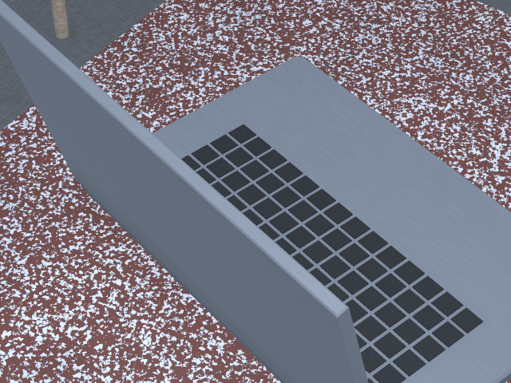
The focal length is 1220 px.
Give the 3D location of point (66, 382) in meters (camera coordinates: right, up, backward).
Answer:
(-0.128, -0.130, -0.827)

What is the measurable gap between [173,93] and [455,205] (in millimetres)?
263

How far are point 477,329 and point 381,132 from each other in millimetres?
207

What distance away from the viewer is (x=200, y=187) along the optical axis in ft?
2.159

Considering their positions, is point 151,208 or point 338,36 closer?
point 151,208

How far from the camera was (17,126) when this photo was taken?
100.4 centimetres

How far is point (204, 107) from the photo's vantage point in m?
1.005

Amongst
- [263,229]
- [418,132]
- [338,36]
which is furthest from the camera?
[338,36]

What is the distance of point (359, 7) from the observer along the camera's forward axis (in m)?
1.121

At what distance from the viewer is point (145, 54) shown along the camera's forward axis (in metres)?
1.071

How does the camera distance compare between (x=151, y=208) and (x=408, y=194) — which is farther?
(x=408, y=194)

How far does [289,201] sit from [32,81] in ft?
0.727

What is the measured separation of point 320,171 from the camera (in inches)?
37.58

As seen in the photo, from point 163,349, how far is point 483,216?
0.265 meters

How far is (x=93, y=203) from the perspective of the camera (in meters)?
0.944

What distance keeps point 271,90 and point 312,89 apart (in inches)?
1.38

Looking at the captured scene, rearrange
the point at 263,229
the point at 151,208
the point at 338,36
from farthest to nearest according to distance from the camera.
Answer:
the point at 338,36 → the point at 263,229 → the point at 151,208

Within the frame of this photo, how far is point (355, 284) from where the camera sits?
34.38 inches

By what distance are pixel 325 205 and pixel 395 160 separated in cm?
7.7

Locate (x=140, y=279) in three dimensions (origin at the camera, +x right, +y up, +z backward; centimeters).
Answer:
(-8.4, -6.5, -89.1)

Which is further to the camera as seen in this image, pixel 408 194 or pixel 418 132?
pixel 418 132

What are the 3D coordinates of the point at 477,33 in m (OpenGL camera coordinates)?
(0.201, 0.143, -1.097)

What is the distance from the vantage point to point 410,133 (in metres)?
1.003
